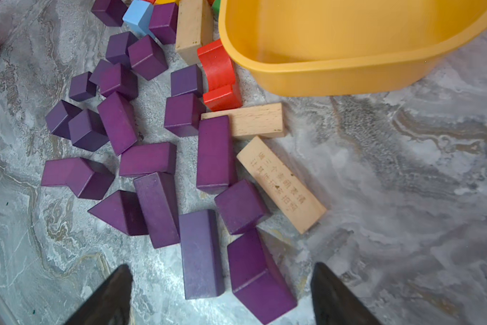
What lateral offset do the fingertips have to make up to be aligned with the purple brick @ (x=261, y=290) (cm)?
Approximately 2.9 centimeters right.
What lateral offset do the fingertips have to make up to be aligned with the red wooden block @ (x=222, y=98) (cm)?
Approximately 0.3 centimeters right.
Depth to the purple brick @ (x=261, y=290), please. Use cm.
The purple brick @ (x=261, y=290) sits about 16.4 centimeters away.
Given the wrist camera frame, should the end effector be moved up or down to point directly at the red wooden block @ (x=222, y=98)?
Go up.
